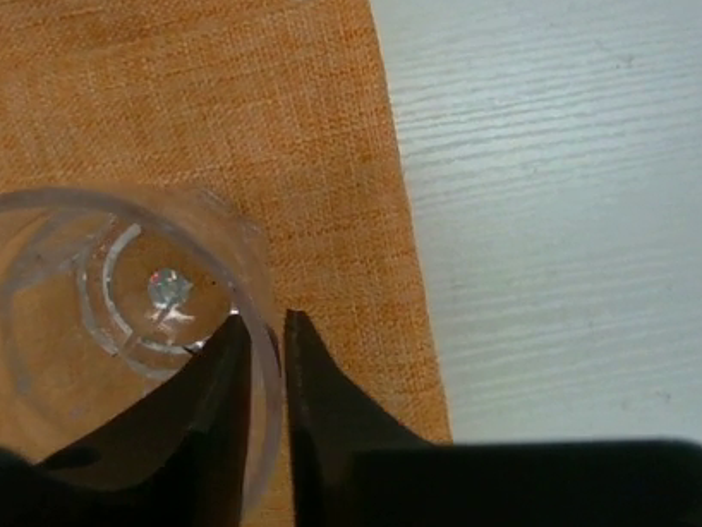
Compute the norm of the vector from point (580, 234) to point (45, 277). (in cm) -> 16.5 centimetres.
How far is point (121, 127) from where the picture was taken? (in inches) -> 8.0 inches.
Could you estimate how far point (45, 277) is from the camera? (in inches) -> 7.3 inches.
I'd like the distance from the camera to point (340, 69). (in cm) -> 19.8 centimetres.
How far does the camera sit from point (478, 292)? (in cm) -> 22.5 centimetres.
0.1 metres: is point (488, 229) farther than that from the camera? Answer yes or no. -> Yes.
